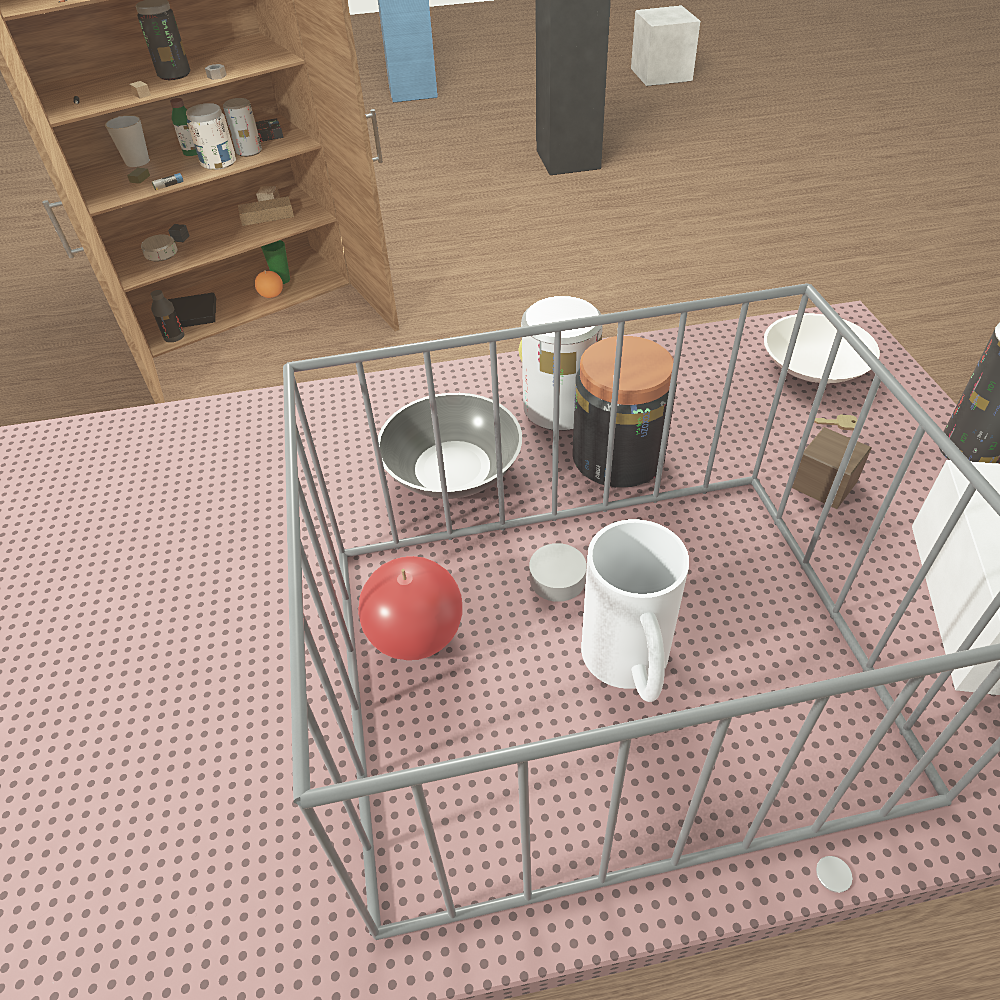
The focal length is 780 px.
I want to know how far the point at [868, 751] is from the camera. [millimetres] A rough figure will do. Just the number. -> 410
How much distance lies between the jar at [633, 410] and the bowl at [458, 442], point to point? [millimetres] A rough figure will do. Just the number. -> 190
Does the can at [543, 359] sit beyond the 1700mm mark from the camera? -> no
Estimate depth: the point at [351, 709]. [millimetres] A rough figure will do. Just the number. -> 565
